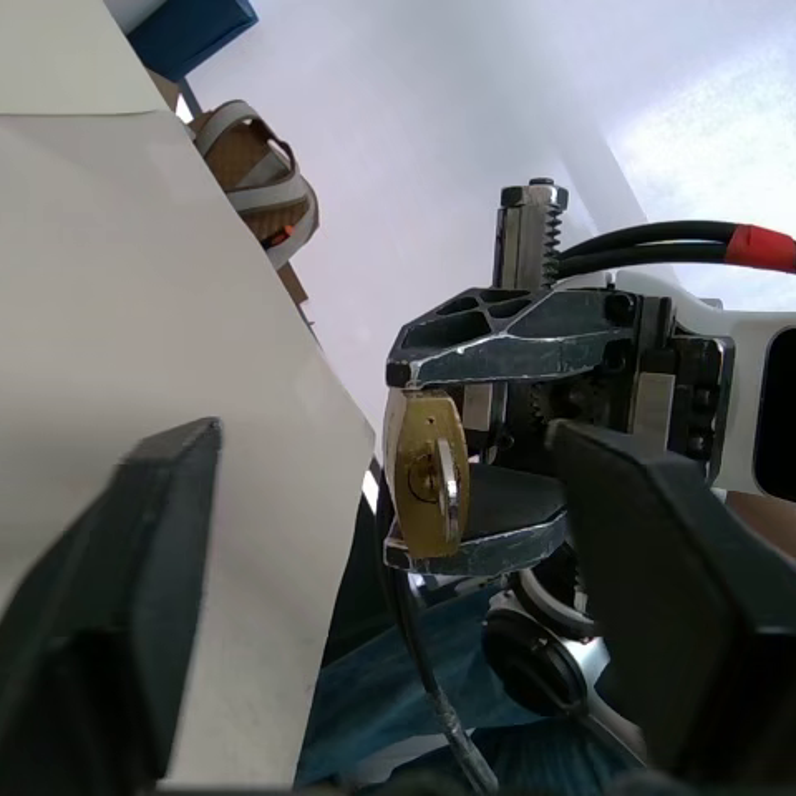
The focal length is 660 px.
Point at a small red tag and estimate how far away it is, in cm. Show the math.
Pixel: (757, 247)
Edges: (731, 242), (794, 253)
Size in the image = sqrt((794 - 731)**2 + (253 - 242)**2) = 64 px
Actual size ~ 1.5 cm
Distance from the camera = focal length * actual size / size in the image = 660 * 1.5 / 64 = 15.5 cm
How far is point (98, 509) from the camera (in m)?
0.075
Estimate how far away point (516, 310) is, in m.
0.132
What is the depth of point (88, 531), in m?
0.072
